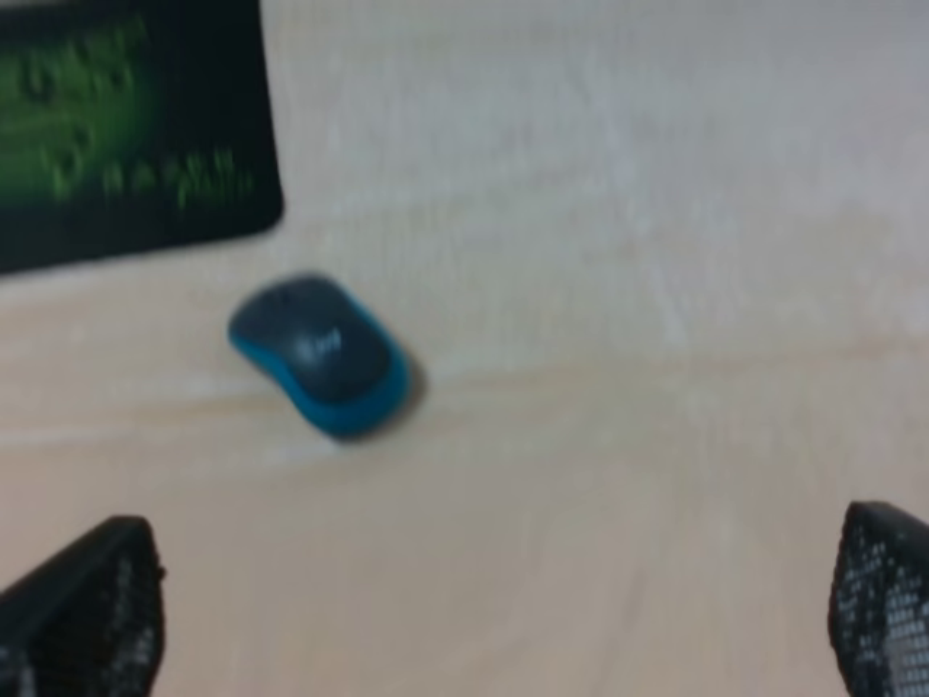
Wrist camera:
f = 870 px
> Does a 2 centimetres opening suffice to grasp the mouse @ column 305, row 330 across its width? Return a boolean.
false
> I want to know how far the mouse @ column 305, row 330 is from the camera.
In camera coordinates, the mouse @ column 305, row 330 has a depth of 0.380 metres.
